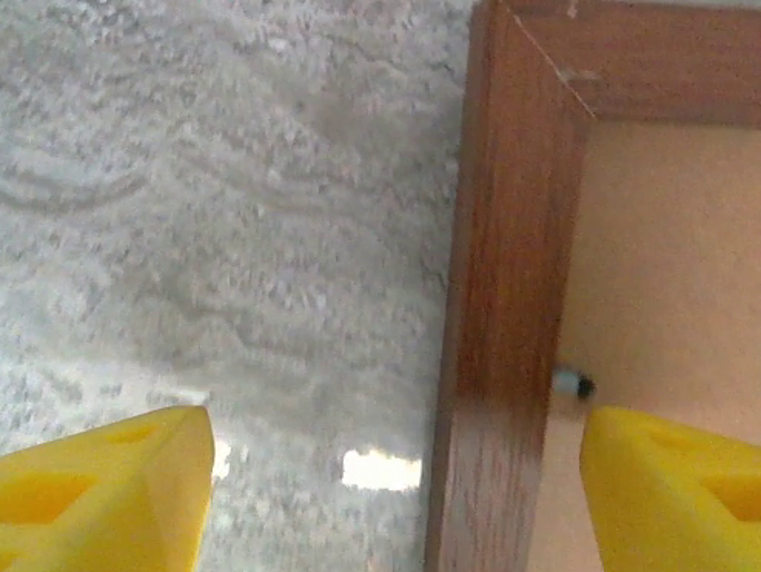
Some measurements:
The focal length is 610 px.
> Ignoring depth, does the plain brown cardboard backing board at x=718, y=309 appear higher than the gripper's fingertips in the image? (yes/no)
Yes
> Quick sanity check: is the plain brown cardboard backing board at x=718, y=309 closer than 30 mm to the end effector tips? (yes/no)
No
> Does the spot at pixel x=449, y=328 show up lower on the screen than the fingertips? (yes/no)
No
